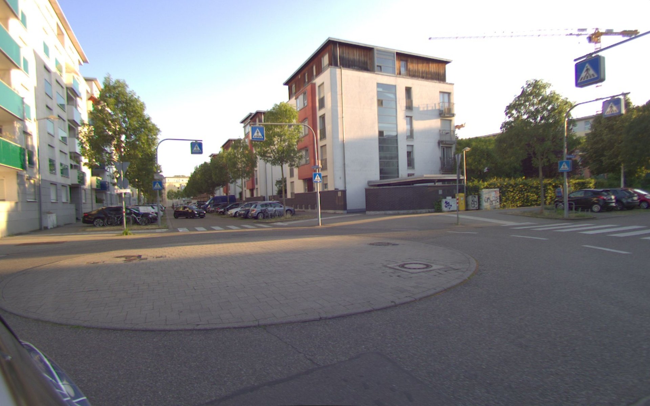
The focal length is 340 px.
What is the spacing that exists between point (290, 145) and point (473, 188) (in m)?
13.9

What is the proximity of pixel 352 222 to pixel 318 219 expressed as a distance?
170 inches

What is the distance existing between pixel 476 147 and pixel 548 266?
26.9 m

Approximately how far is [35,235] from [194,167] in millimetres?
54752

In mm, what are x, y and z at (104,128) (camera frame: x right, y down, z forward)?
(-12688, -4243, 19928)

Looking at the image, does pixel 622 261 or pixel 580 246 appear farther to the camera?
pixel 580 246

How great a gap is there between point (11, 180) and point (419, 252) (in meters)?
22.6

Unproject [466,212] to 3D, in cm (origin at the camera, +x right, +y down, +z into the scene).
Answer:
(1021, 71, 2350)

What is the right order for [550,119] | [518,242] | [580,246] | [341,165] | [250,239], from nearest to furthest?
[580,246], [518,242], [250,239], [550,119], [341,165]

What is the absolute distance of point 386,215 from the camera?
24226 millimetres

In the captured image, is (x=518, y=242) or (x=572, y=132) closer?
(x=518, y=242)

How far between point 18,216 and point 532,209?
32.2 meters

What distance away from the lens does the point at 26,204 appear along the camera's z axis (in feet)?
66.5

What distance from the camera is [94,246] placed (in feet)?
42.9

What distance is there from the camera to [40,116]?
2330cm

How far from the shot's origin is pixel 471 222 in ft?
60.2

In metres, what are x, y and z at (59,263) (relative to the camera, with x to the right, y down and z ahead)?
(-6.52, 1.50, 8.45)

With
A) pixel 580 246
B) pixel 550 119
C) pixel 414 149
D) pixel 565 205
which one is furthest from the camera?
pixel 414 149

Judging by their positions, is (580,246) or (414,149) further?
(414,149)

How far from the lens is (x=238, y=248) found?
10356 millimetres

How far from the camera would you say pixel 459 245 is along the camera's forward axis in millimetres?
10004

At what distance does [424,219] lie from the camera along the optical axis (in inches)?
783

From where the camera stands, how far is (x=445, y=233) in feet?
46.9
